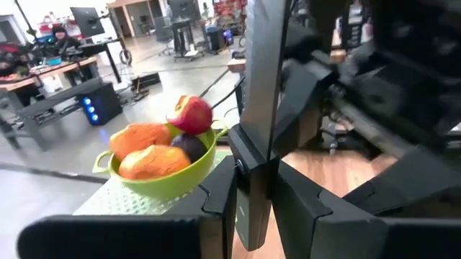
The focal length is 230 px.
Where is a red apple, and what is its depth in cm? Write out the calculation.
Location: (192, 114)
Endpoints: (176, 105), (210, 125)
Span in the image = sqrt((210 - 176)**2 + (125 - 105)**2) = 39 px
Physical span ~ 5.7 cm
Distance from the camera = focal length * physical span / span in the image = 230 * 5.7 / 39 = 33.6 cm
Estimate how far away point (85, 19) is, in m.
3.25
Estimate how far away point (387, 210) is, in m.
0.10
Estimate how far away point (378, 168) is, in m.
0.55
